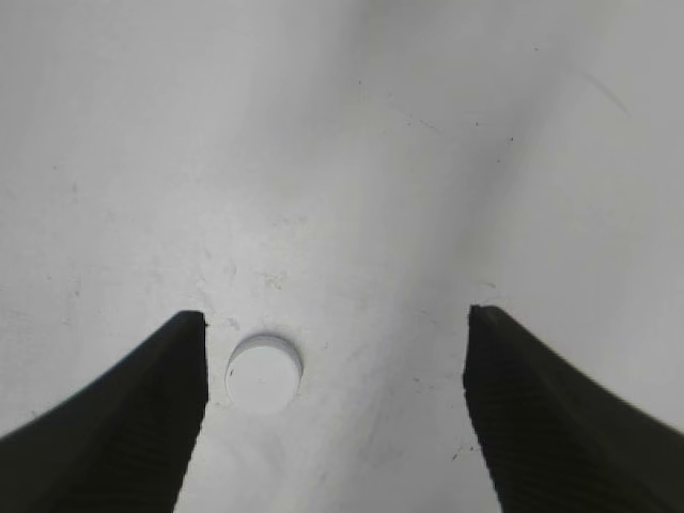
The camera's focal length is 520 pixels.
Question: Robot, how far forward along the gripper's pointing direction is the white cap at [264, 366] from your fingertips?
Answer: 0.12 m

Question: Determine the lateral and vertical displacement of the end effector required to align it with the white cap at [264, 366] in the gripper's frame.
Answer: left 0.04 m, then down 0.10 m

